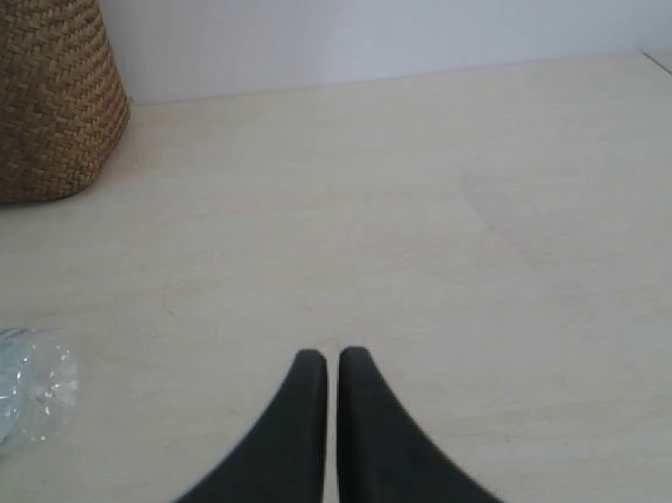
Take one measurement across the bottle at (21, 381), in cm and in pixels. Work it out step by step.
Physical size ≈ 6.7 cm
Edge pixels: (21, 328), (21, 448)
Apparent size = 448 - 328 = 120 px
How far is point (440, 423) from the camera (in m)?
0.29
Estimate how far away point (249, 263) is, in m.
0.41
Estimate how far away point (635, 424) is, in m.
0.28
